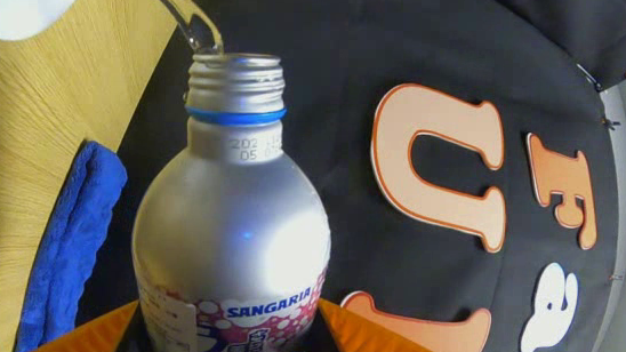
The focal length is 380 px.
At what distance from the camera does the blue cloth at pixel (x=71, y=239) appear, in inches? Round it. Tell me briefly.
The blue cloth at pixel (x=71, y=239) sits 13 inches from the camera.

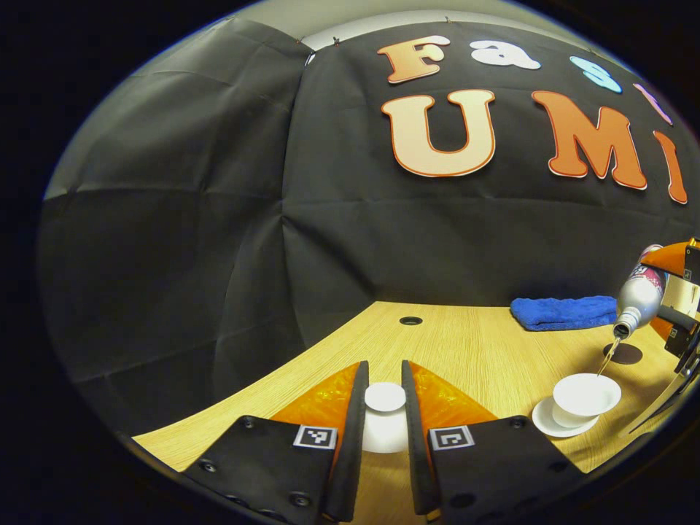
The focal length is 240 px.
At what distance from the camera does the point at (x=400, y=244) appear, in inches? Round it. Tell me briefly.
The point at (x=400, y=244) sits 26 inches from the camera.

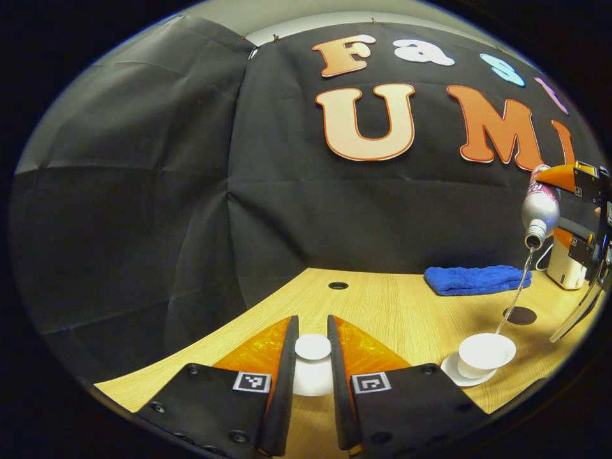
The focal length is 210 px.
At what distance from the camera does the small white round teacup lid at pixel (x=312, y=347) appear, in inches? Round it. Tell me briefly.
The small white round teacup lid at pixel (x=312, y=347) sits 4 inches from the camera.

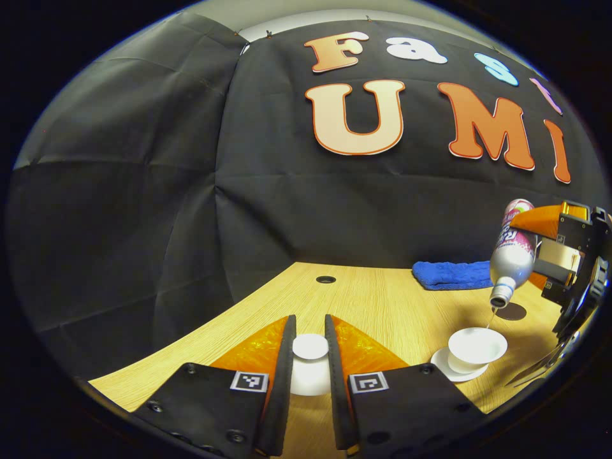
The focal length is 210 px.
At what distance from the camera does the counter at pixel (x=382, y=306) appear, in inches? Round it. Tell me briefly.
The counter at pixel (x=382, y=306) sits 15 inches from the camera.

